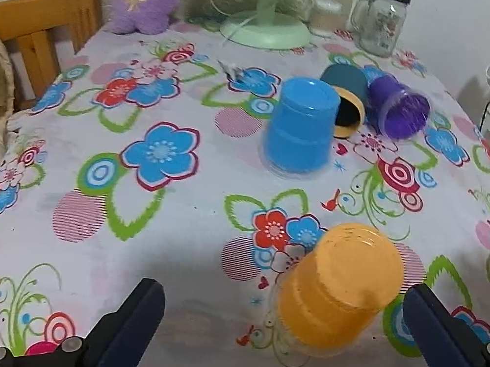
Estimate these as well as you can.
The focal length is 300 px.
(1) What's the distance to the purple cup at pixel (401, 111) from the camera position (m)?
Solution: around 0.370 m
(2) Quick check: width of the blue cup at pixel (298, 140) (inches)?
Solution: around 2.3 in
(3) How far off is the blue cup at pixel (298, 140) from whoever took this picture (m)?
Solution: around 0.264 m
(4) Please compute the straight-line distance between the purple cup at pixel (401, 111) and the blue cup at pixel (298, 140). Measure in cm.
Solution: around 19.2 cm
